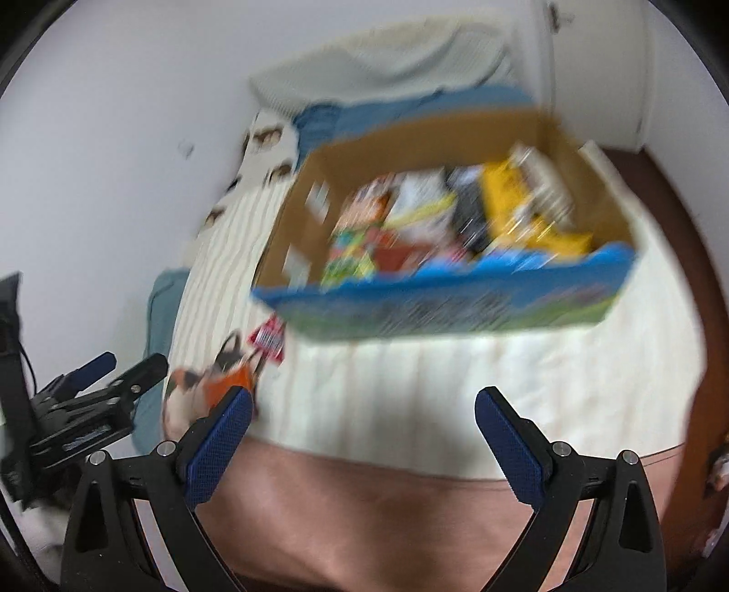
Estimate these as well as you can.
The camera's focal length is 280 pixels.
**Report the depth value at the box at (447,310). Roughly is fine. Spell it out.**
nine inches

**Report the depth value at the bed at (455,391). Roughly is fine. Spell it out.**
ten inches

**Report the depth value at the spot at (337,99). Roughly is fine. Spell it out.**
forty-eight inches

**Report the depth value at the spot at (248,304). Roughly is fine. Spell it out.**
sixteen inches

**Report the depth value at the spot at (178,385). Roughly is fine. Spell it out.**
fifteen inches

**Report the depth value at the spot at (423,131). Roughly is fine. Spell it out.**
twelve inches

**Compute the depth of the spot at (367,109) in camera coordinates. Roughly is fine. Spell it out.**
forty-six inches

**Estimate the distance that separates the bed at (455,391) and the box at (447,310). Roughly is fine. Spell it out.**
three inches

